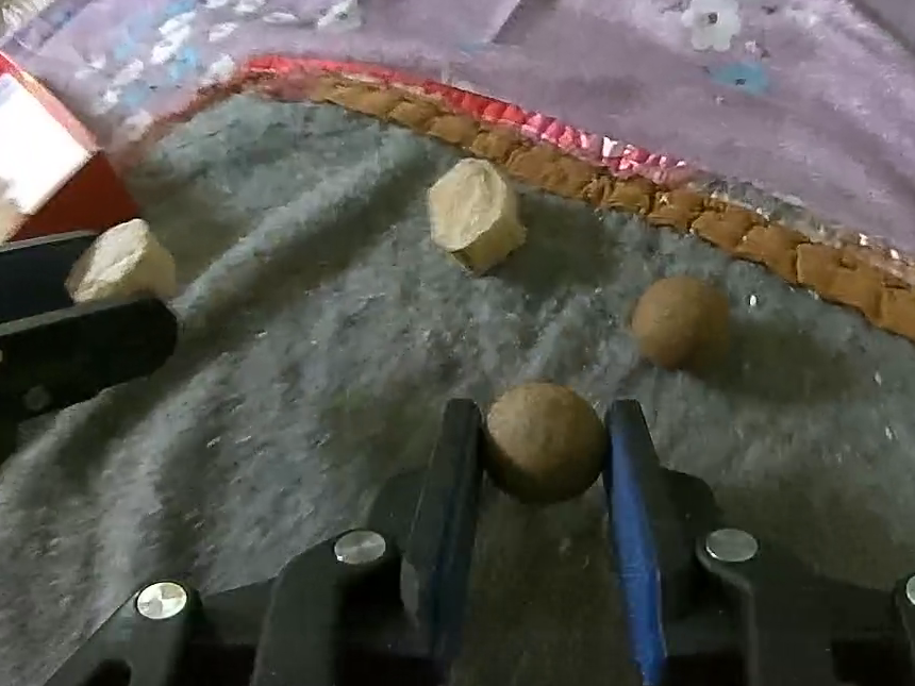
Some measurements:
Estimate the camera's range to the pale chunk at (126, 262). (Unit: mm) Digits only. 123
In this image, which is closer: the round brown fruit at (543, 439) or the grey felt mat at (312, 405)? round brown fruit
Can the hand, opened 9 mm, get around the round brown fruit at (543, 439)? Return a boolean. False
